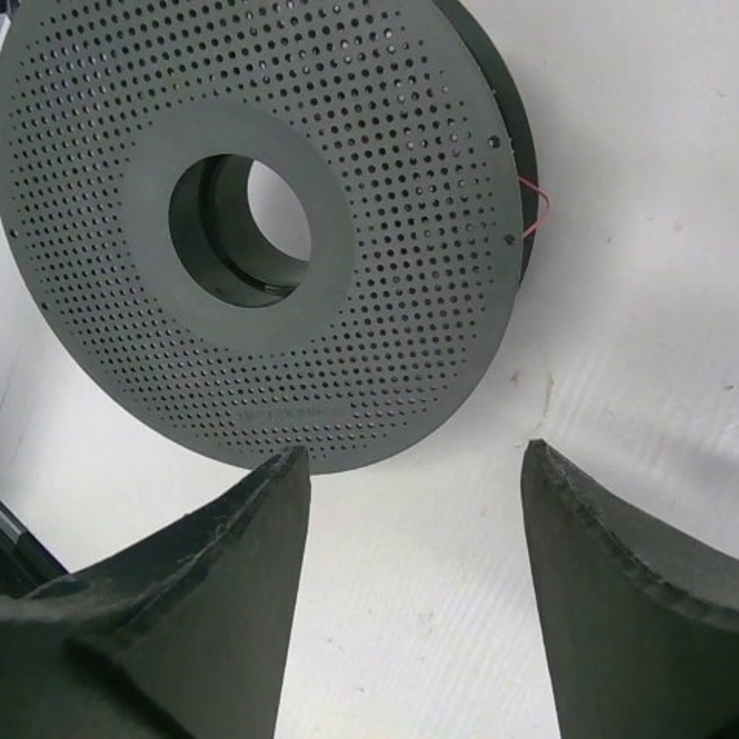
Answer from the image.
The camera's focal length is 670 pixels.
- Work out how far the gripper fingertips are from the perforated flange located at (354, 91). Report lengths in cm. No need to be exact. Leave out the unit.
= 12
